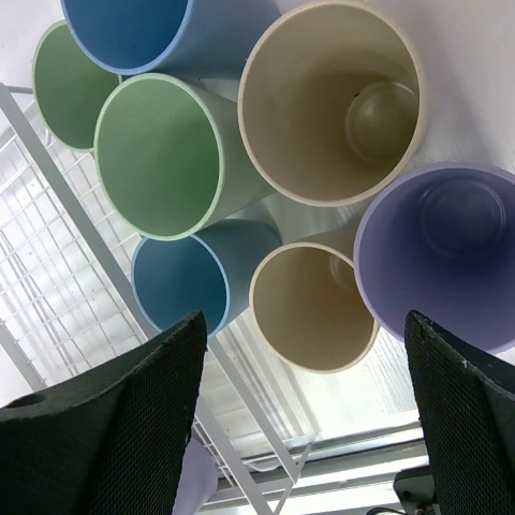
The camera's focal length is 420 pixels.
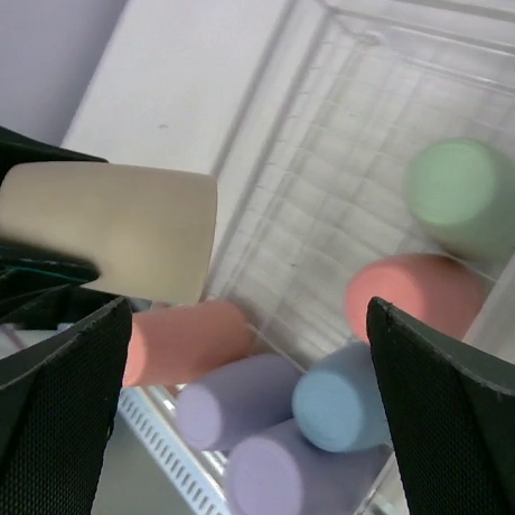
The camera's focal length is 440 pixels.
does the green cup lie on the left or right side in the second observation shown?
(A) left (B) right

B

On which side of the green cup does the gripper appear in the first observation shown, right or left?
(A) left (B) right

B

